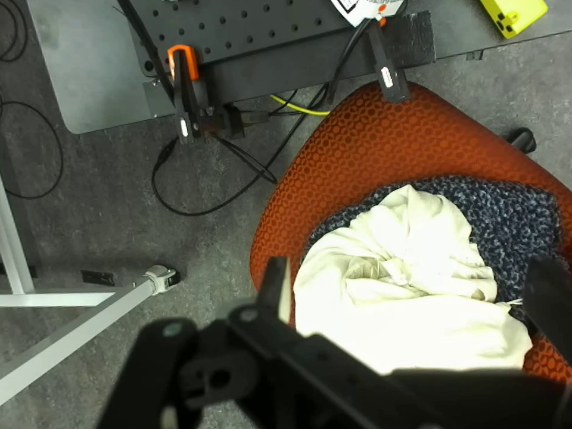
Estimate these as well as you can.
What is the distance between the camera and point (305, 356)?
0.092m
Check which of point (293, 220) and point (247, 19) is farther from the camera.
point (293, 220)
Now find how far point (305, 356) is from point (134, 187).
1.471m
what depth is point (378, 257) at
0.615m
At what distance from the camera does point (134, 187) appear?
1.472m
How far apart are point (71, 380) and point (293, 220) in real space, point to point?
1.481m
